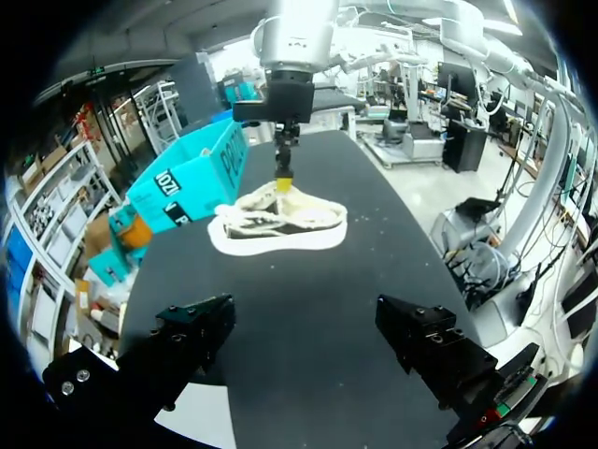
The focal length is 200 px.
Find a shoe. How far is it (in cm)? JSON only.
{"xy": [268, 220], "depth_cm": 28.9}
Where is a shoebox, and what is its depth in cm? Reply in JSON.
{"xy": [193, 177], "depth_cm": 38.2}
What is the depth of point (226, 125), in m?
0.64
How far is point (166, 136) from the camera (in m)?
2.77
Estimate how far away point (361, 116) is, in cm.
272.8
